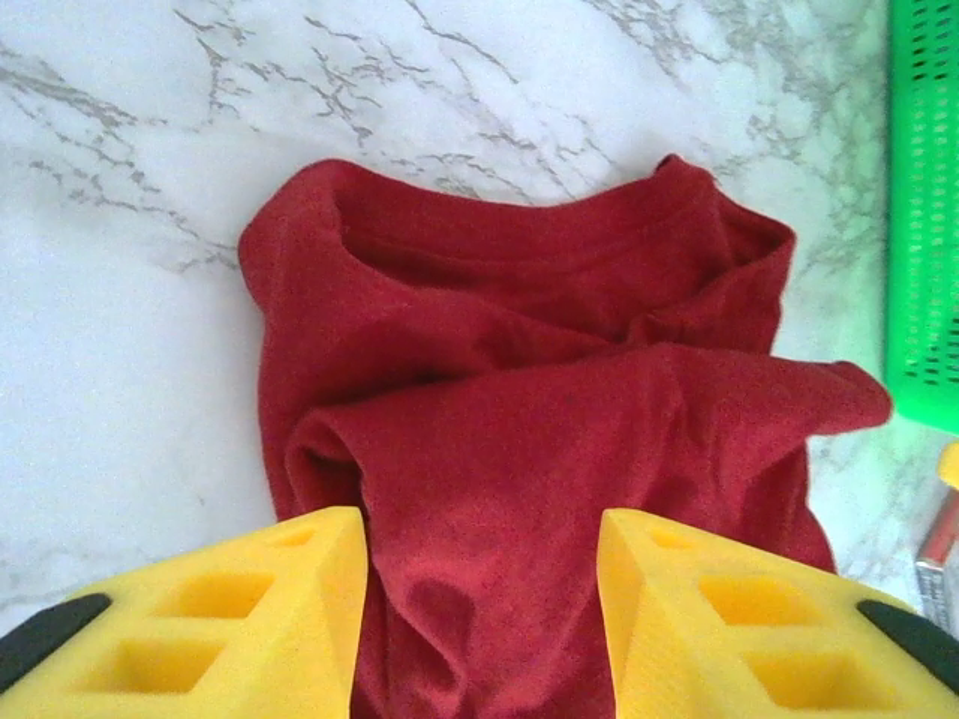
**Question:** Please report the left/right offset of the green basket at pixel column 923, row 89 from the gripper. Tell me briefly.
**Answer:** Maybe 0.258 metres right.

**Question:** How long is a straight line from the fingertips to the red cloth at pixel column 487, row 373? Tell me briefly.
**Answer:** About 0.078 metres straight-line.

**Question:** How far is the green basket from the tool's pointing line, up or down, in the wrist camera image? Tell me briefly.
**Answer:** 0.041 metres up in the tool frame.

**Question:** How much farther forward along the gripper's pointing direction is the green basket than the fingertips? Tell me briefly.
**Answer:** 0.315 metres from the fingertips.

